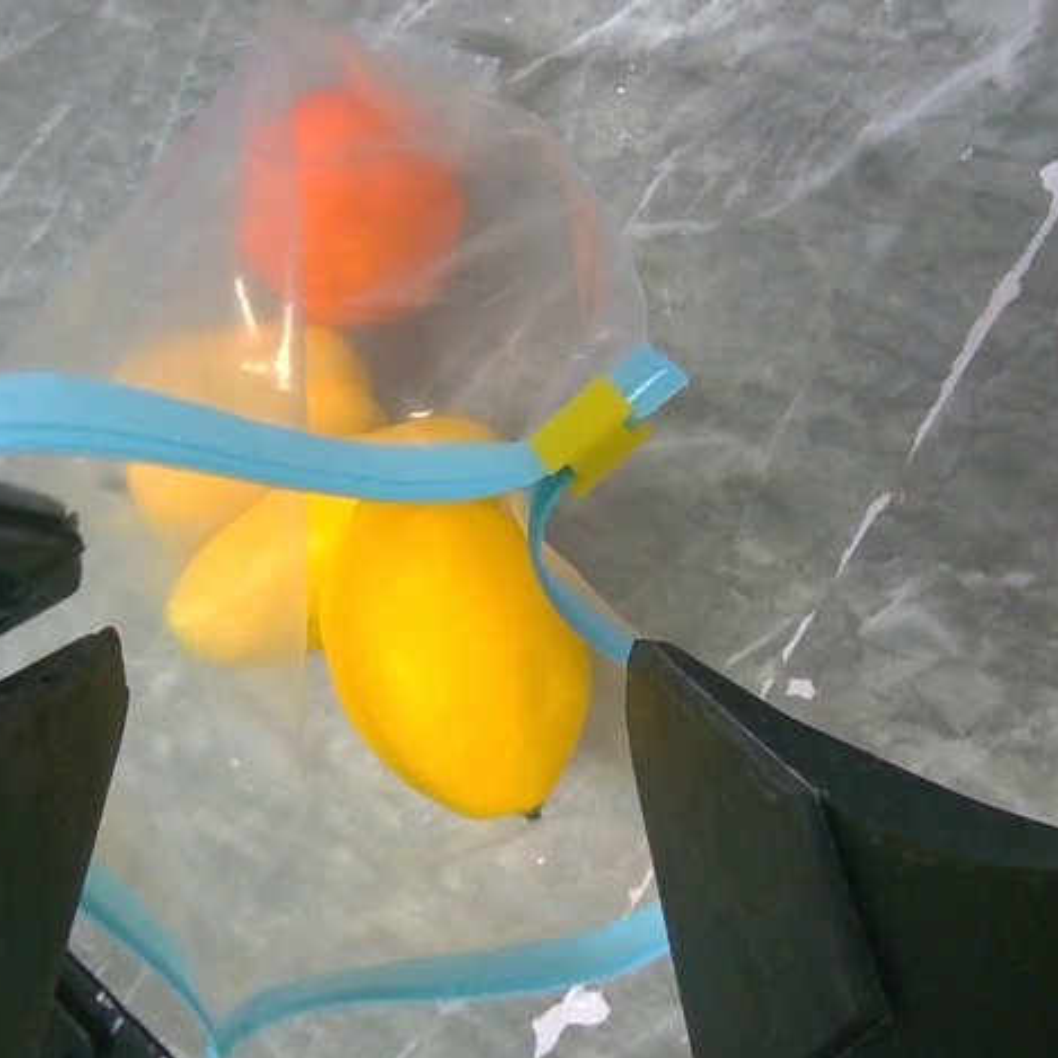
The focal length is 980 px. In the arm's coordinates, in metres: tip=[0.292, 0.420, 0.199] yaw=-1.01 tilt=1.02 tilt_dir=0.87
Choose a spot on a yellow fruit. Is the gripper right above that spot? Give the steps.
Yellow fruit: pixel (445, 621)
Spot straight below the gripper: (581, 642)
Gap right in the picture ≈ -0.024 m
Gap up in the picture ≈ 0.005 m
Picture right, in the arm's axes = (cos(yaw), sin(yaw)) = (cos(-1.01), sin(-1.01)) = (0.532, -0.847)
Picture up, in the arm's axes = (-sin(yaw), cos(yaw)) = (0.847, 0.532)
Move = gap right × picture right + gap up × picture up = -0.024 × (0.532, -0.847) + 0.005 × (0.847, 0.532) = (-0.009, 0.023) m
Goal = tip + move = (0.292, 0.420) + (-0.009, 0.023) = (0.283, 0.443) m
Distance to move = √((-0.009)² + 0.023²) = 0.025 m
Lined up (within 0.02 m)? 0.025 ≥ 0.02, so no
